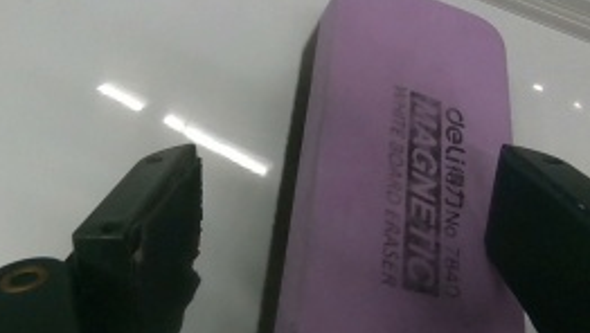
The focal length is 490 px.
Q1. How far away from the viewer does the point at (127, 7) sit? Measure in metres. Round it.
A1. roughly 0.17 metres

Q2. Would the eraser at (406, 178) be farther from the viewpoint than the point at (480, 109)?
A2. no

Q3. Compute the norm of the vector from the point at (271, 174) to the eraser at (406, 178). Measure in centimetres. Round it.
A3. roughly 5 centimetres

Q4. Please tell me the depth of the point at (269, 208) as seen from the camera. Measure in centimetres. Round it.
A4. roughly 14 centimetres

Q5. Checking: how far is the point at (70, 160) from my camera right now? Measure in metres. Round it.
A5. roughly 0.14 metres

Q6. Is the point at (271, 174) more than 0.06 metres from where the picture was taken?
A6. yes

